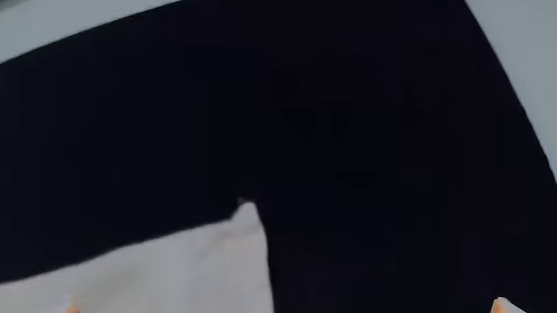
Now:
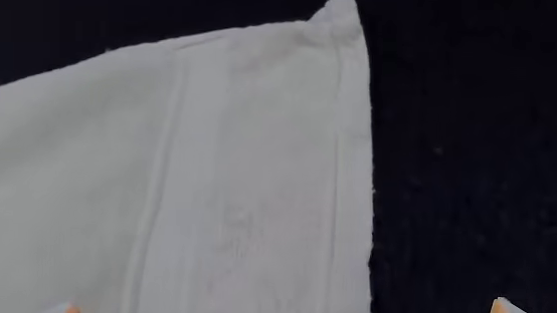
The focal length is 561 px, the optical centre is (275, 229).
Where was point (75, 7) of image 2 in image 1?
[82, 217]
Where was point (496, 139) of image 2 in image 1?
[340, 274]
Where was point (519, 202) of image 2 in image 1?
[354, 307]
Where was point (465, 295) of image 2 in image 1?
out of view
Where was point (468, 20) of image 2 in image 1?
[325, 199]
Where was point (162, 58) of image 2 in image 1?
[147, 254]
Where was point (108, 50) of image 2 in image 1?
[112, 249]
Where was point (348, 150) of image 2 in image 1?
[257, 297]
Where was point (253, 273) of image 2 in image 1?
out of view
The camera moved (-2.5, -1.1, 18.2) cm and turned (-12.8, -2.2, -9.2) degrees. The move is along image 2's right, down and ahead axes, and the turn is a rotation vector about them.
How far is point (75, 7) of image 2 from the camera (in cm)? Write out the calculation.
Match in image 1: (82, 217)
Lens distortion: too large to triangulate
Estimated depth ~ 28.8 cm
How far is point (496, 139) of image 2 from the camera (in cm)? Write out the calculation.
Match in image 1: (340, 274)
Lens distortion: too large to triangulate
Estimated depth ~ 20.2 cm
